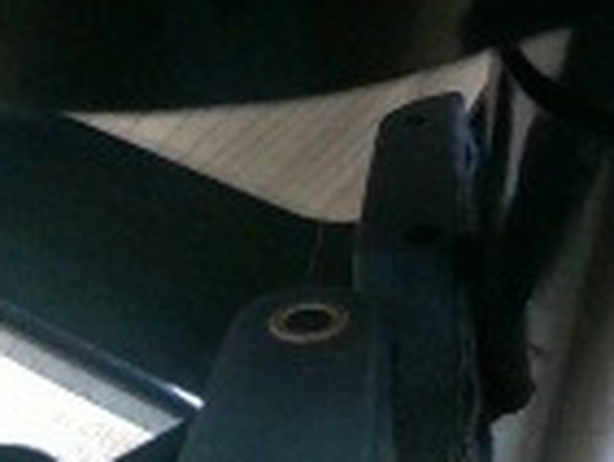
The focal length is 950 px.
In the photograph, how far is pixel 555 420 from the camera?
8.2 cm

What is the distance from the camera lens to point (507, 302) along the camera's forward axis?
7.7 cm

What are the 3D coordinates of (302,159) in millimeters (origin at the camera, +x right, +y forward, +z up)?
(0, 142, 11)

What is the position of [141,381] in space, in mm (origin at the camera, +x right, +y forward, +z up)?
(-16, 103, -15)

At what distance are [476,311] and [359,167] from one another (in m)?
0.06

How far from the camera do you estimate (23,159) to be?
12.9cm

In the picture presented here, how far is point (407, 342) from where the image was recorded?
0.08 metres

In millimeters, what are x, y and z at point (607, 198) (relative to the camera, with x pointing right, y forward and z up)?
(21, 63, 2)

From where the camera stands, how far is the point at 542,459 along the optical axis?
8.5 centimetres

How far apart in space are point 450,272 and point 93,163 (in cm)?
6.1

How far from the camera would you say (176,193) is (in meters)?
0.12

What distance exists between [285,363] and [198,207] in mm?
48

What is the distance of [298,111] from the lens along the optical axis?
146 mm

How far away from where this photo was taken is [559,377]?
0.255 ft

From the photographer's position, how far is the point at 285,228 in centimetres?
11.5

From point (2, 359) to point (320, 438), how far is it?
0.08 meters
